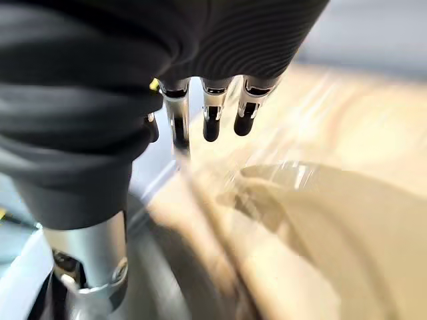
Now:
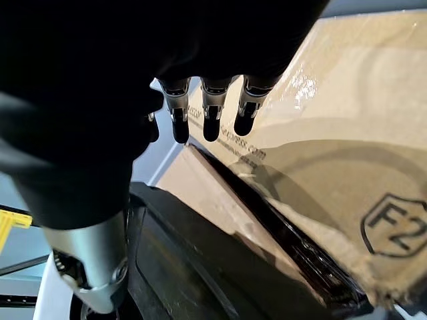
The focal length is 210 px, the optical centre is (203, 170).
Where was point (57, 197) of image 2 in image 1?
on the gripper
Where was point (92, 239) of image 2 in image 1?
on the gripper
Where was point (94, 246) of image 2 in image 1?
on the gripper
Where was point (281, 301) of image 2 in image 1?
out of view
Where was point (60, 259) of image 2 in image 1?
on the gripper
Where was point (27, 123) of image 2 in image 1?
on the gripper
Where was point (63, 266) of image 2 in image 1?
on the gripper
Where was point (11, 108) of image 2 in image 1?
on the gripper
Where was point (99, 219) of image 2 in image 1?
on the gripper
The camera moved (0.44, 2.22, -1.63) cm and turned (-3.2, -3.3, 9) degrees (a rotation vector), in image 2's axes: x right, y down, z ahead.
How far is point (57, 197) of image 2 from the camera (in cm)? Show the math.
Same point in image 1: it moves with the camera, so can't triangulate
Estimated depth ≈ 5.7 cm
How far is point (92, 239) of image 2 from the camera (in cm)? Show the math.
Same point in image 1: it moves with the camera, so can't triangulate
Estimated depth ≈ 7.0 cm
